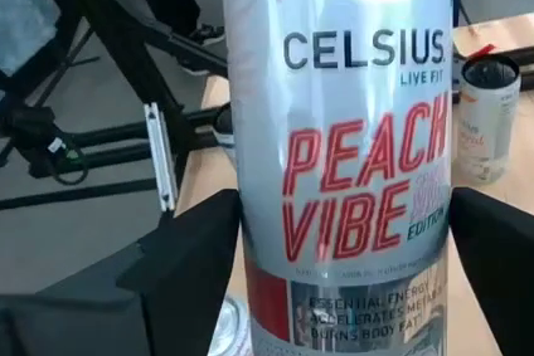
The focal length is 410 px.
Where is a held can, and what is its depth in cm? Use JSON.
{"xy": [349, 155], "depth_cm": 8.5}
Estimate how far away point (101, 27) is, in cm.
49.2
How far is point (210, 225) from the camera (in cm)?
8.2
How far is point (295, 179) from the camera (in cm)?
8.8
